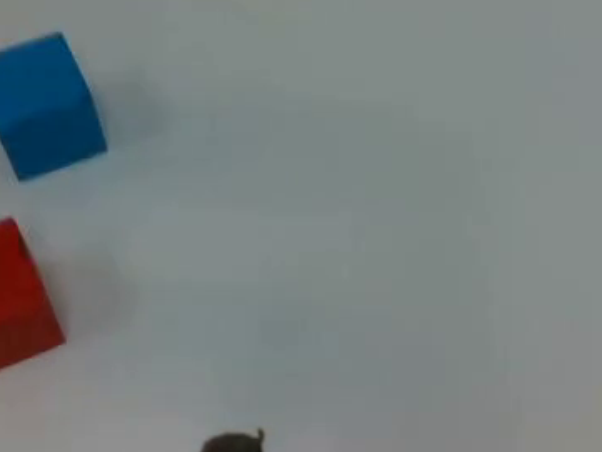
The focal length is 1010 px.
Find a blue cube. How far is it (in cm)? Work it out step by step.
Position in the image: (35, 90)
Endpoints: (16, 46), (64, 165)
Span in pixels = √((64 − 16)² + (165 − 46)²) = 128 px
Physical span ≈ 6.6 cm
Distance = focal length × physical span / span in pixels = 1010 × 6.6 / 128 = 52.1 cm
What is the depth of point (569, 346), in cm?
49.4
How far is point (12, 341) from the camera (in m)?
0.467
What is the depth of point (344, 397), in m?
0.478
